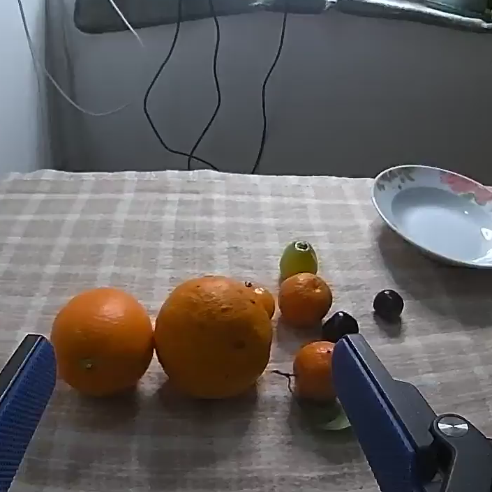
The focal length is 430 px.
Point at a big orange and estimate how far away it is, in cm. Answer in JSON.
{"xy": [211, 323], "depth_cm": 23.1}
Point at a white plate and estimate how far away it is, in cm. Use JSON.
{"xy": [444, 213], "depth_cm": 41.4}
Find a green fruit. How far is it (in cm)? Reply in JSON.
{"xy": [297, 257], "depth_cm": 33.4}
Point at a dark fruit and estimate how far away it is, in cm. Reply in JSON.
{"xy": [340, 323], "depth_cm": 28.3}
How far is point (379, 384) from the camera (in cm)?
8.6
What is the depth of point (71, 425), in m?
0.235
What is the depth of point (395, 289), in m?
0.335
